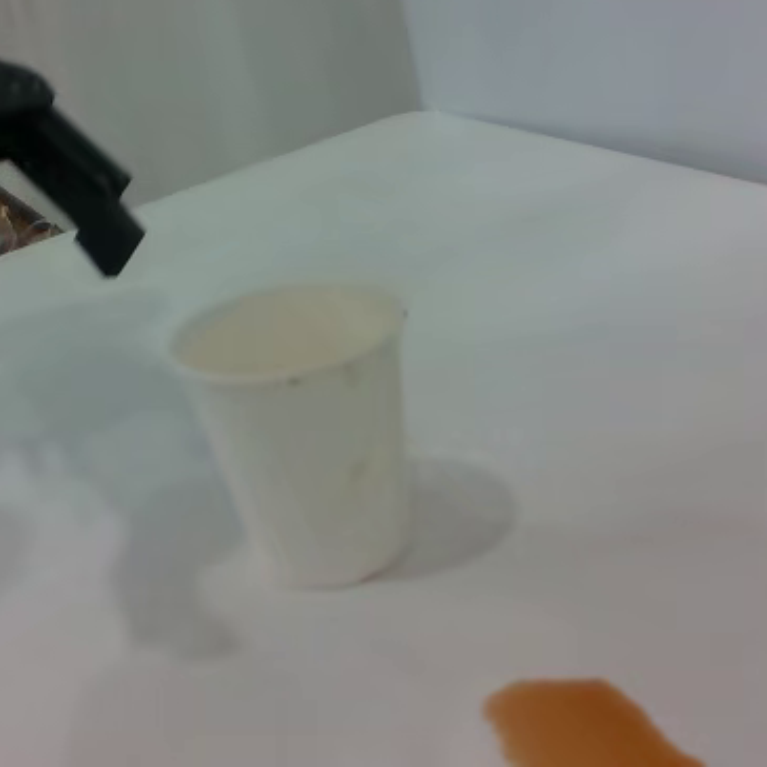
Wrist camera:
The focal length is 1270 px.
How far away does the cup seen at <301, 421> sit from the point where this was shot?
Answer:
Roughly 37.4 cm.
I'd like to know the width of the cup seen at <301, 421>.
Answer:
Roughly 6.2 cm.
